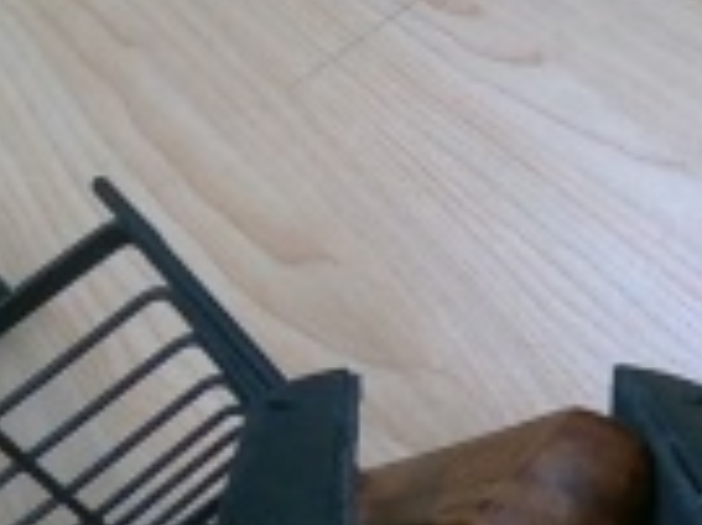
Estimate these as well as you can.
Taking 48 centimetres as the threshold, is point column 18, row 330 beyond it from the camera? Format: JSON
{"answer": false}
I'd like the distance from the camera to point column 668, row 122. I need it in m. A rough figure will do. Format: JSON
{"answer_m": 0.34}
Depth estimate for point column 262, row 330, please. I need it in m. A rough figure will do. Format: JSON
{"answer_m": 0.33}
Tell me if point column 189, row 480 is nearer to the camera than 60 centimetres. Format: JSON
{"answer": true}
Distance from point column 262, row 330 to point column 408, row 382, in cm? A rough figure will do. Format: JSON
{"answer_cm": 5}
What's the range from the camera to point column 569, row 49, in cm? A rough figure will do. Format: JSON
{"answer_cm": 37}
